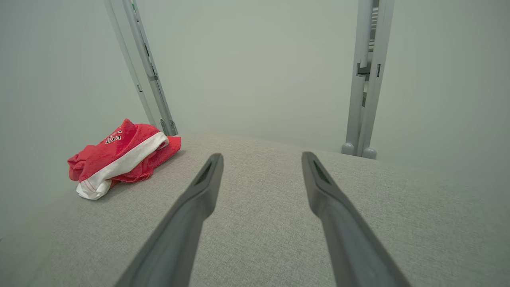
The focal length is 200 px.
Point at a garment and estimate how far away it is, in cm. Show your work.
Position in the image: (120, 155)
Endpoints: (108, 135), (139, 181)
Span in pixels = sqrt((139 - 108)^2 + (181 - 135)^2) = 55 px
Physical span ≈ 10.5 cm
Depth = focal length * physical span / span in pixels = 200 * 10.5 / 55 = 38.2 cm
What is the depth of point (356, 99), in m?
0.617
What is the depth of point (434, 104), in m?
0.503
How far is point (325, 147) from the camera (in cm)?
74.2
